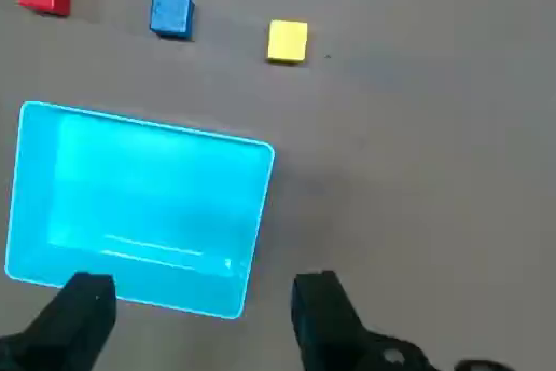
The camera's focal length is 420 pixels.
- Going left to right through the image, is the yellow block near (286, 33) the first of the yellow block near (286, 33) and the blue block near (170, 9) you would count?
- no
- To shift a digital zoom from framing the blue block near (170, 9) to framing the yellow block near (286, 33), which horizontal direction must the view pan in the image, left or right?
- right
